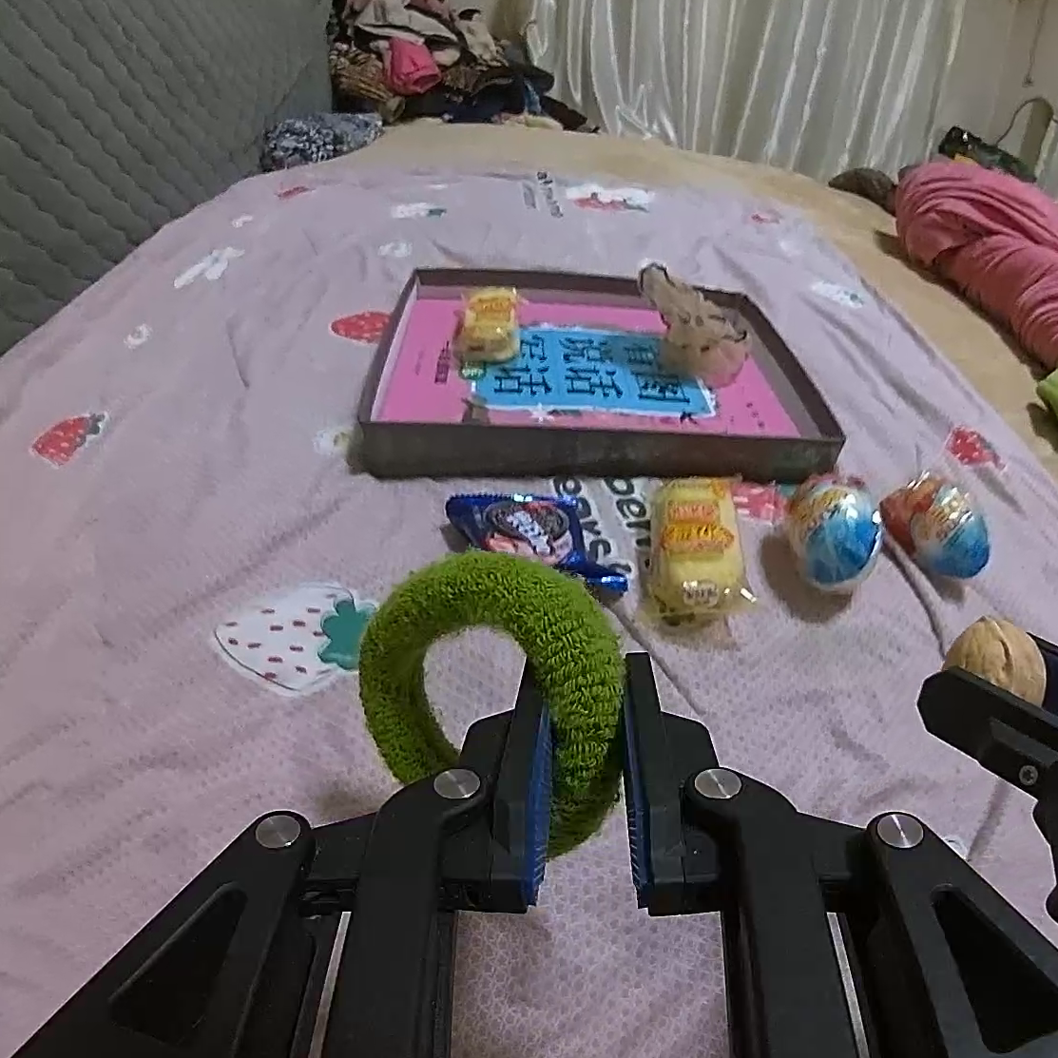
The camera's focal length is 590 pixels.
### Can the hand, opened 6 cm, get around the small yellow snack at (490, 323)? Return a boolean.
true

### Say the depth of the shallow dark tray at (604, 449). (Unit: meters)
approximately 0.338 m

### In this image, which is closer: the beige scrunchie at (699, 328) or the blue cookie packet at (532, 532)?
the blue cookie packet

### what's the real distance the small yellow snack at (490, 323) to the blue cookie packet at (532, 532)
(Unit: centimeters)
approximately 21.0 cm

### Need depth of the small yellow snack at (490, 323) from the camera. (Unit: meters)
approximately 0.413 m

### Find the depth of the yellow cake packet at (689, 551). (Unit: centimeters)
approximately 26.7 cm

